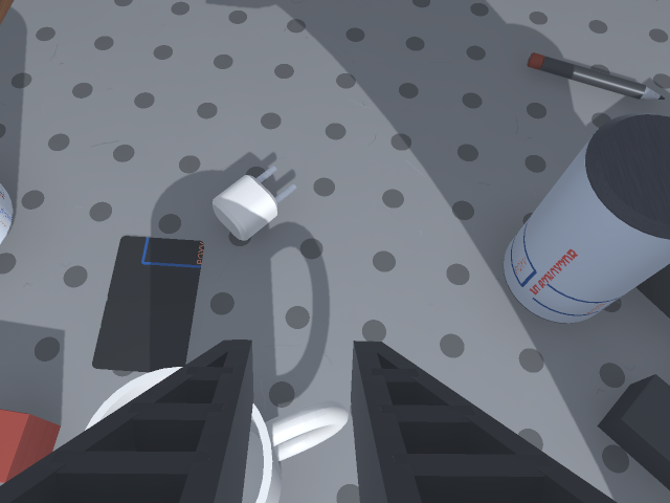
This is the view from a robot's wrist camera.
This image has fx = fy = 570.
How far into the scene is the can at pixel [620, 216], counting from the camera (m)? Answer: 0.248 m.
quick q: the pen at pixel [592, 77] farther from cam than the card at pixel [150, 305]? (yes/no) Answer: Yes.
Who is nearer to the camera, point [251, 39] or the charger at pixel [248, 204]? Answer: The charger at pixel [248, 204].
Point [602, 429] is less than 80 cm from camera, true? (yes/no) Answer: Yes.
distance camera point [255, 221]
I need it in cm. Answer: 34.9 cm.
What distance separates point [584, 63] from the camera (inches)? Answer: 17.5 in.
